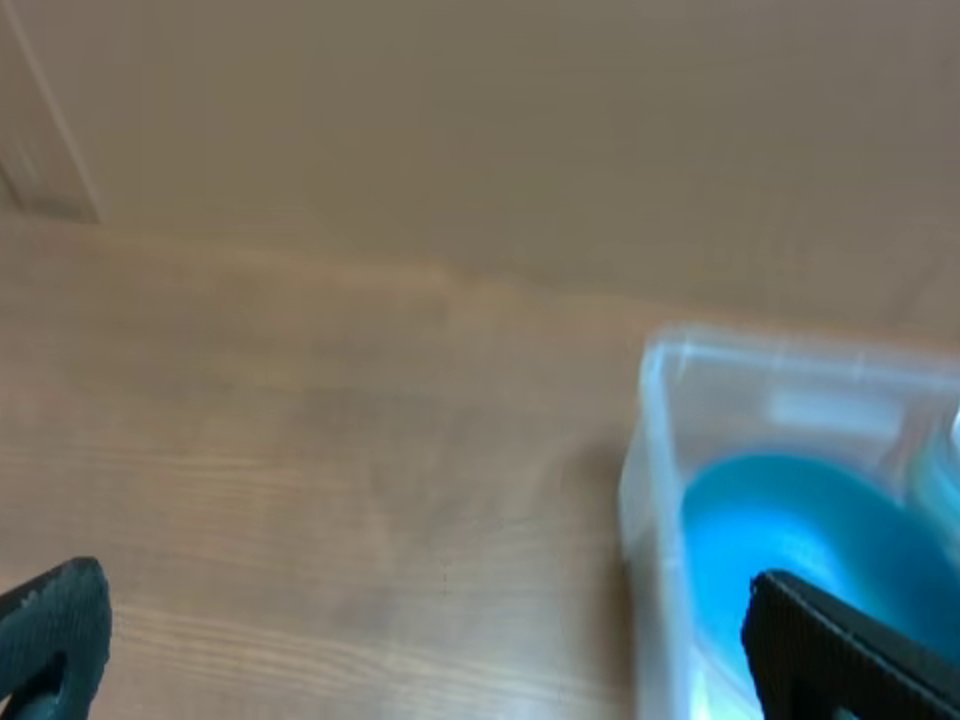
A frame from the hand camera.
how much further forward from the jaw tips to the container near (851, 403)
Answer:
302 mm
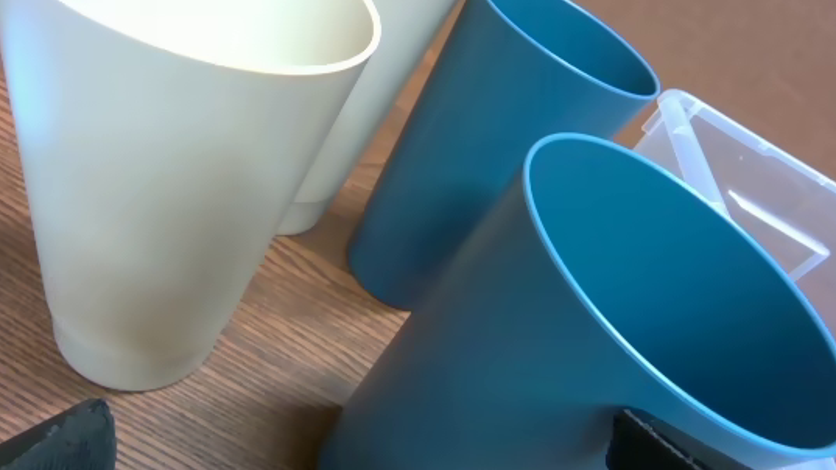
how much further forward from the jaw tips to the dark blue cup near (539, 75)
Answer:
128 mm
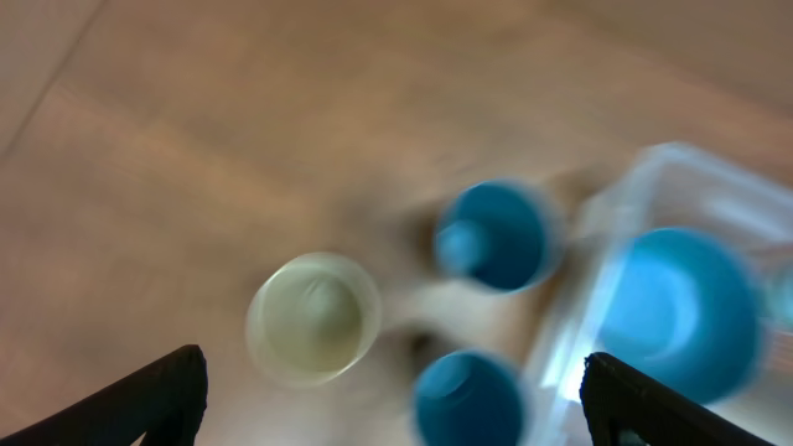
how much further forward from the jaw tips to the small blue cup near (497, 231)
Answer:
315 mm
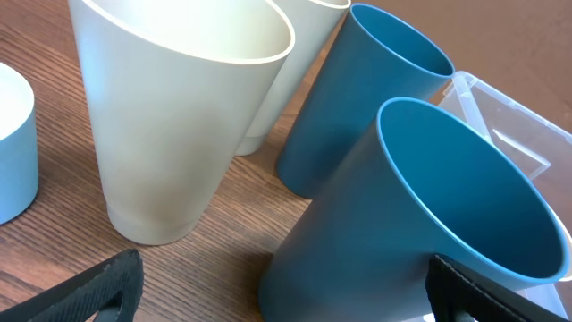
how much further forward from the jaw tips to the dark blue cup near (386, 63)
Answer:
128 mm
